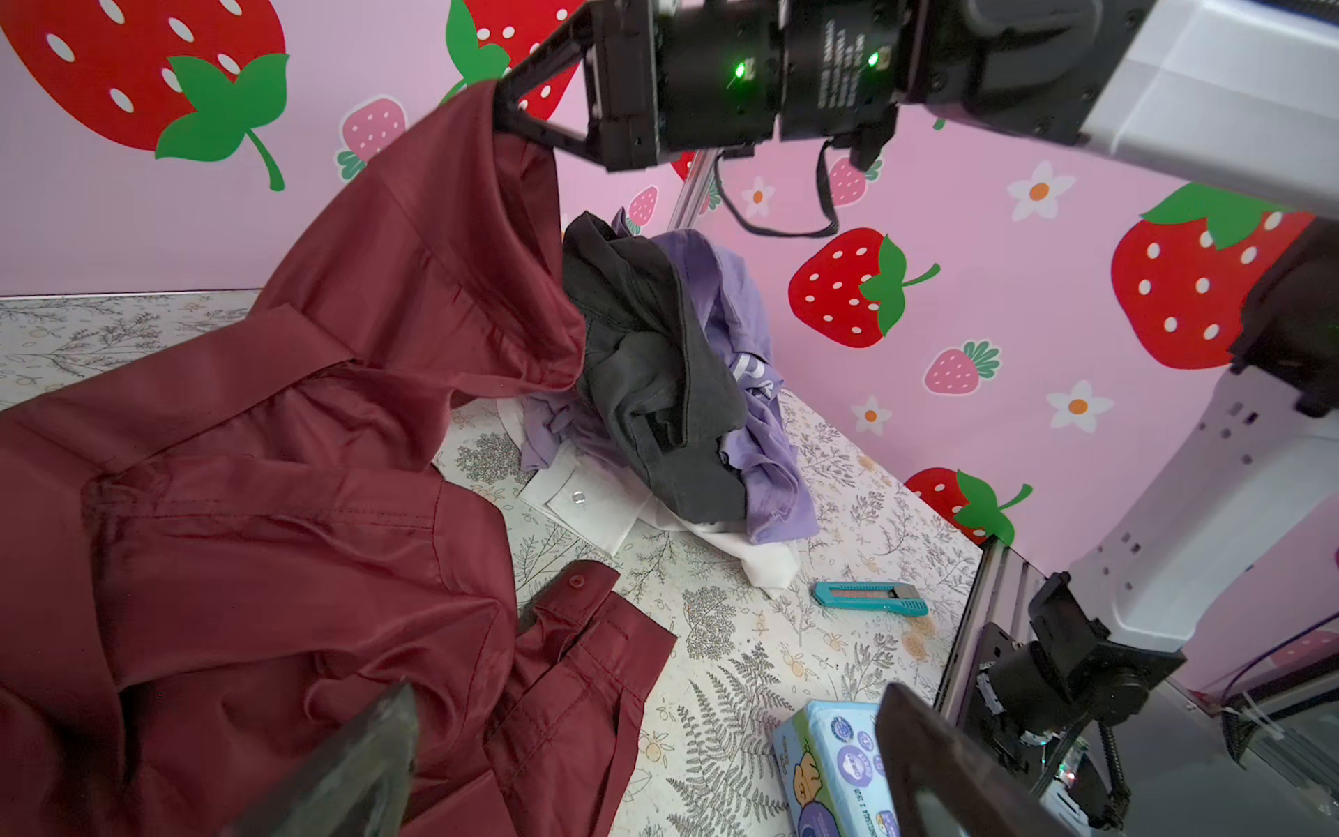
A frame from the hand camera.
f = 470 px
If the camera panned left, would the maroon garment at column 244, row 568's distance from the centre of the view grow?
no
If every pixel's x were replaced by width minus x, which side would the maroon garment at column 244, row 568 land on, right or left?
right
